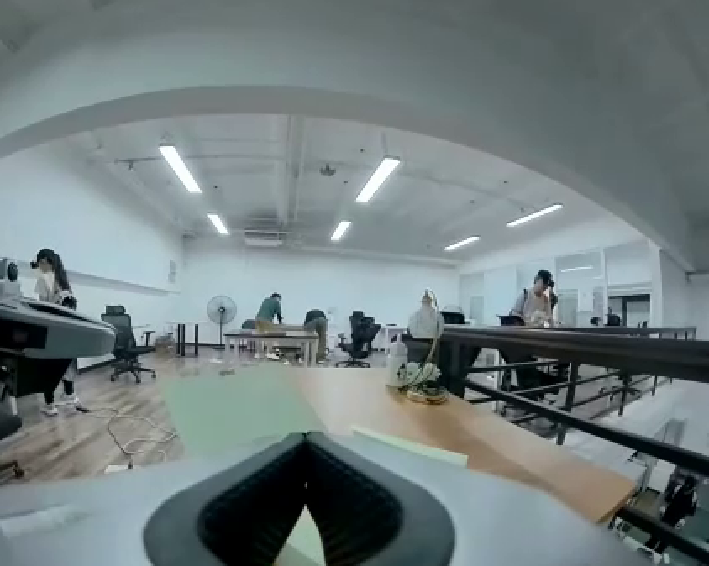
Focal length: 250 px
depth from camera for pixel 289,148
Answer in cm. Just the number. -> 338
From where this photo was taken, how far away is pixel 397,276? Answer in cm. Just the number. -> 640
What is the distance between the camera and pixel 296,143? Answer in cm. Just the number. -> 328
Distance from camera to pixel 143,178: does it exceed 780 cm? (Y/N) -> N.
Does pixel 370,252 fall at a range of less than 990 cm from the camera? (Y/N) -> Y.
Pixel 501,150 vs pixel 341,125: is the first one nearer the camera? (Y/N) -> Y.
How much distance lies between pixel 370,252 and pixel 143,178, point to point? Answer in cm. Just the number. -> 505
